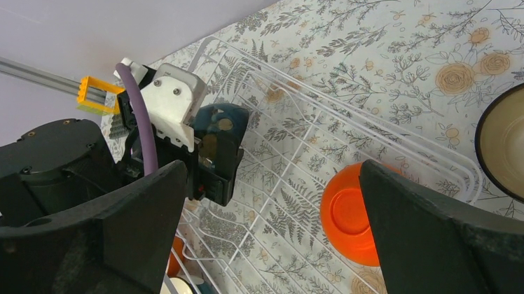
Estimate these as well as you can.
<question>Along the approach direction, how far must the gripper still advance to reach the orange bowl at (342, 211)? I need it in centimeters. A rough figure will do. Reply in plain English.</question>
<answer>The approach-axis offset between the TCP and the orange bowl at (342, 211) is 5 cm.</answer>
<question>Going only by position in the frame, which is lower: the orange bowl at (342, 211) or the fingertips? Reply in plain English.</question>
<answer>In the frame, the orange bowl at (342, 211) appears lower than the fingertips.</answer>
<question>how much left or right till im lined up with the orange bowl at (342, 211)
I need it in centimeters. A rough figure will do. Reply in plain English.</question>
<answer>Taken left-right from the claw, the orange bowl at (342, 211) is located 7 cm to the right.</answer>
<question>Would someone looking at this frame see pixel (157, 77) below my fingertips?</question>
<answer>No.</answer>
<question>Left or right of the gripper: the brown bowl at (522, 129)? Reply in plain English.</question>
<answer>For alignment with the brown bowl at (522, 129), the direction of travel is right.</answer>
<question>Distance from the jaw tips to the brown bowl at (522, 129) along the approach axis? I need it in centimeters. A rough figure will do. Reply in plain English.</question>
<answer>The fingertips would draw even with the brown bowl at (522, 129) after a forward move of 10 cm.</answer>
